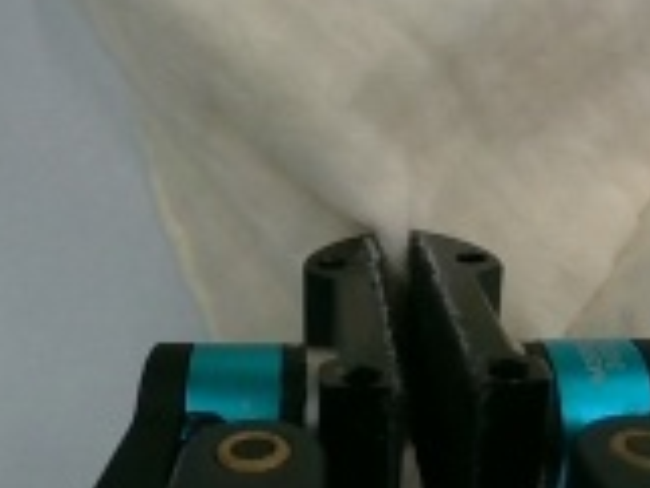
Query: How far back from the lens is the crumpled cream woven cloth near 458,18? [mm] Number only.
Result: 118
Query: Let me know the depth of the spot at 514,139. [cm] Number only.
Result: 11.4
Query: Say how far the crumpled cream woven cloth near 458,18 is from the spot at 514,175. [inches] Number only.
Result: 0.9
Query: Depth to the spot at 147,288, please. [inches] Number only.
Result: 5.0
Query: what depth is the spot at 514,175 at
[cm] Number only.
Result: 11.2
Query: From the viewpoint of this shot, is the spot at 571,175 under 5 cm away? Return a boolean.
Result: False
